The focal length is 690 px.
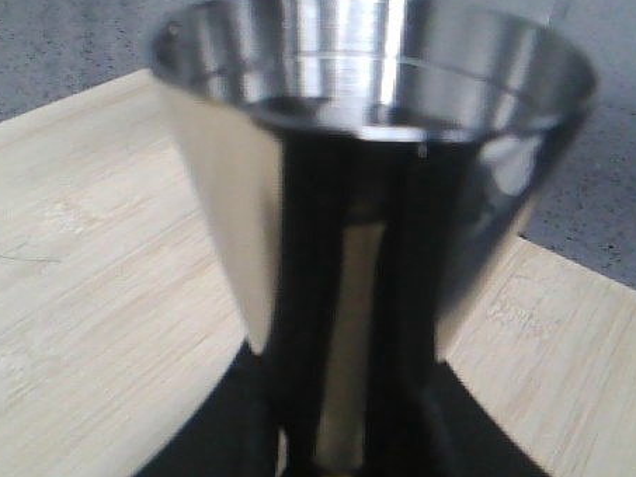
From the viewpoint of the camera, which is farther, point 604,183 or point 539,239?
point 604,183

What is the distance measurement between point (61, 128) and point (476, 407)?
0.239 metres

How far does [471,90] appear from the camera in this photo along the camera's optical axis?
0.119 m

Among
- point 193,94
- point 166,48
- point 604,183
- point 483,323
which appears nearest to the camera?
point 193,94

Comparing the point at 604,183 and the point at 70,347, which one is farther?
the point at 604,183

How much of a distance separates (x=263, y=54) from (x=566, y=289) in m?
0.175

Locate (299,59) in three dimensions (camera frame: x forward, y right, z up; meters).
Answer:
(0.116, -0.003, 0.031)

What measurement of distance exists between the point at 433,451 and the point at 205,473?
0.025 metres

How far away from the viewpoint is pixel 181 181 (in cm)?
26.6

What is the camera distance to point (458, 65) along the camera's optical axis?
11.9 cm

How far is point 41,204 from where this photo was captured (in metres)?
0.246

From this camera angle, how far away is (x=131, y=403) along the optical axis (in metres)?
0.191

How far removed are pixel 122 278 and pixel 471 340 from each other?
0.370ft

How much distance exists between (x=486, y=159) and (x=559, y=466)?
152 millimetres

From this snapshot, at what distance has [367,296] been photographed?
7.3cm

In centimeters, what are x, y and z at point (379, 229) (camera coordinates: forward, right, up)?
(6.7, 0.6, 0.1)

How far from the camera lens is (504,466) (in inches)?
2.91

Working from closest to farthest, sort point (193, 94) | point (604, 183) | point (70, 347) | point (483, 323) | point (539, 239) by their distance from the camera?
point (193, 94)
point (70, 347)
point (483, 323)
point (539, 239)
point (604, 183)

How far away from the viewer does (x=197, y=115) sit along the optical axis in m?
0.071

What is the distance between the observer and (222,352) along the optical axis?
0.208 m

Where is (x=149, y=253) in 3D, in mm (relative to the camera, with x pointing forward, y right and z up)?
(235, -56, -5)

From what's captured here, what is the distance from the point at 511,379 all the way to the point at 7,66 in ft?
0.944

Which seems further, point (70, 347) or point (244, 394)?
point (70, 347)
